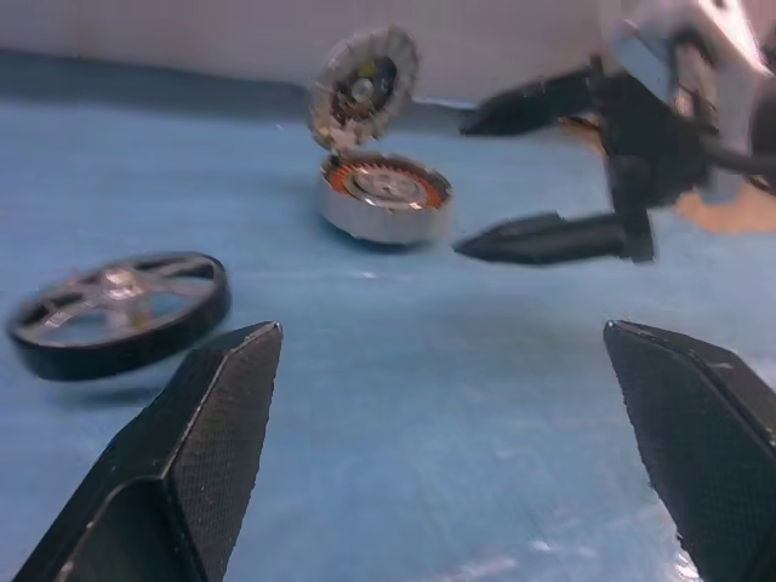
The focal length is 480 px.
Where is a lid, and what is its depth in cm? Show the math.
Position in the image: (365, 85)
Edges: (320, 144), (403, 31)
Span in pixels = sqrt((403 - 320)**2 + (144 - 31)**2) = 140 px
Actual span ~ 9.0 cm
Depth = focal length * actual span / span in pixels = 480 * 9.0 / 140 = 30.9 cm
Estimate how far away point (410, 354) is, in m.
0.244
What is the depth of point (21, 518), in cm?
15.8
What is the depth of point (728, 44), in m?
0.146
